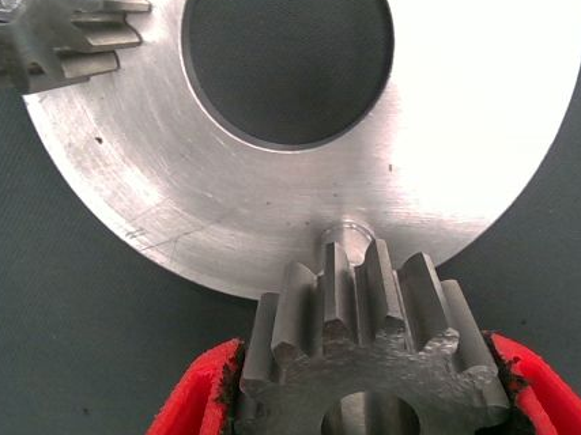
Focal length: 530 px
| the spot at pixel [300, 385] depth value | 0.08 m |
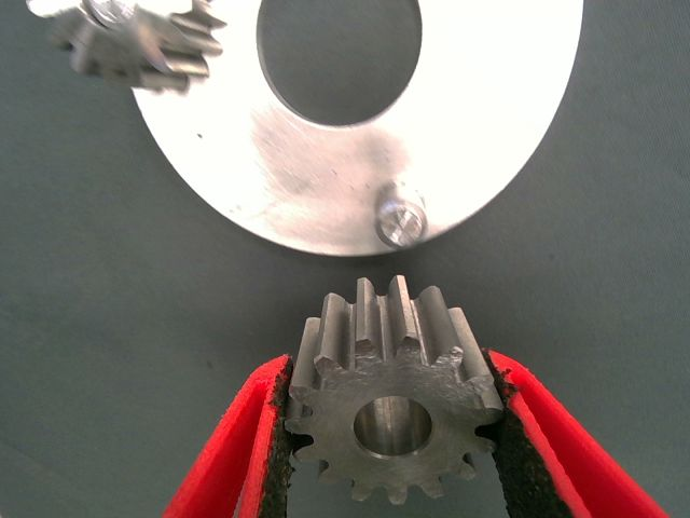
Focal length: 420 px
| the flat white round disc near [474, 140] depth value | 0.13 m |
